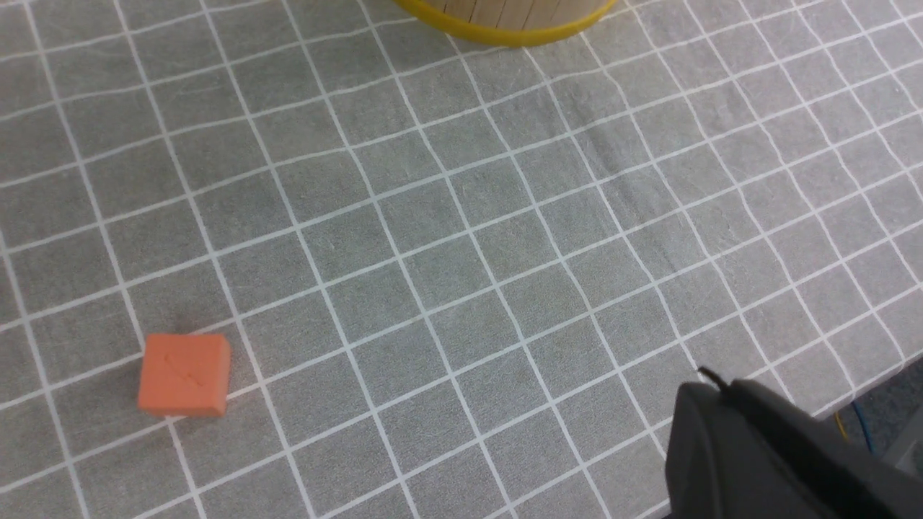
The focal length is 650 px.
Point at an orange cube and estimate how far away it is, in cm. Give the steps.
Location: (187, 359)
Edges: (184, 415), (185, 335)
Apparent size = √((185 - 184)² + (415 - 335)²) = 80 px
True size ≈ 3.8 cm
Depth = focal length × true size / apparent size = 650 × 3.8 / 80 = 30.9 cm
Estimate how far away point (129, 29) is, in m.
0.397
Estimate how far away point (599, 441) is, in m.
0.379
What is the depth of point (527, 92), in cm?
44.9
